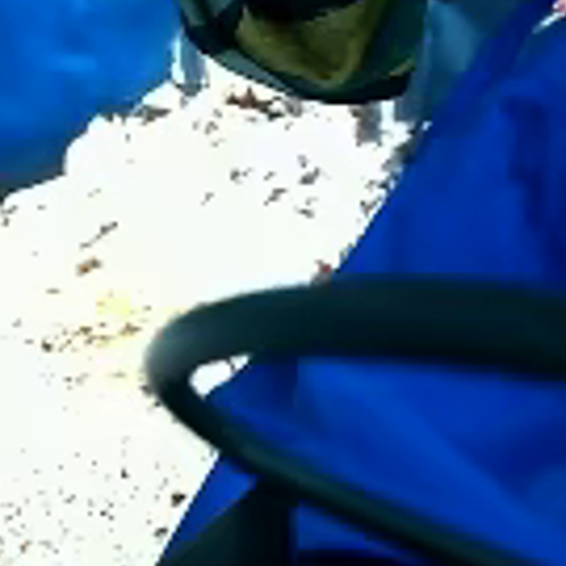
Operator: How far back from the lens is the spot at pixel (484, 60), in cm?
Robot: Looks like 35.4cm.
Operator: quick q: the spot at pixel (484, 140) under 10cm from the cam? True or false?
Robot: false
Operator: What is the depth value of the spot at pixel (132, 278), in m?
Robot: 0.345m from the camera.
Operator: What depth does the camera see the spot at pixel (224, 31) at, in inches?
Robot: It's about 13.9in away.
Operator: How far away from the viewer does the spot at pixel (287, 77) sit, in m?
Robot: Roughly 0.355m.
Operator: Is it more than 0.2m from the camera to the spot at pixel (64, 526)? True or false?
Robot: true
